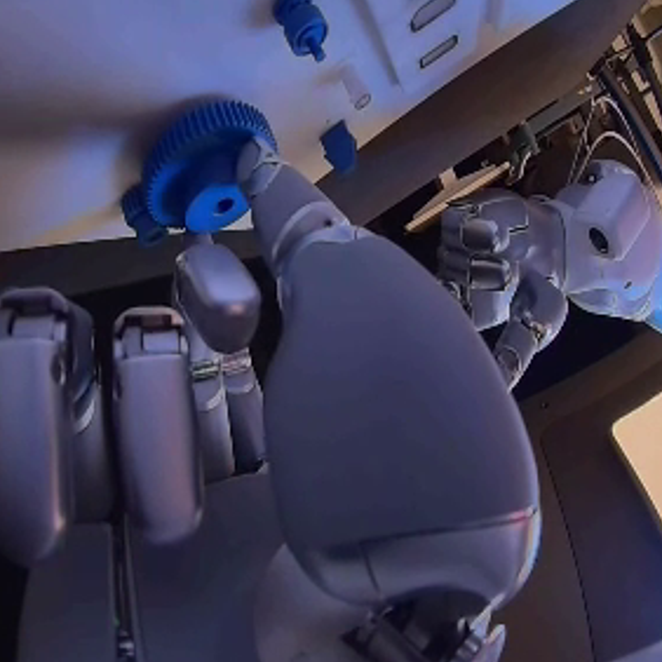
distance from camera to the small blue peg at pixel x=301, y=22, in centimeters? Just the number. 7.7
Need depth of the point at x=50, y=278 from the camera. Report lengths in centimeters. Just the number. 15.3
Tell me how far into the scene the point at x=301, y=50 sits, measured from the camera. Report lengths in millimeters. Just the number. 84
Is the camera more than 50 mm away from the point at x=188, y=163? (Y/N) Y.
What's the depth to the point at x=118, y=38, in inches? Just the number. 2.3
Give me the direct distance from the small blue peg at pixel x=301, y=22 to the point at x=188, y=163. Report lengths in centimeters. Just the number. 6.0
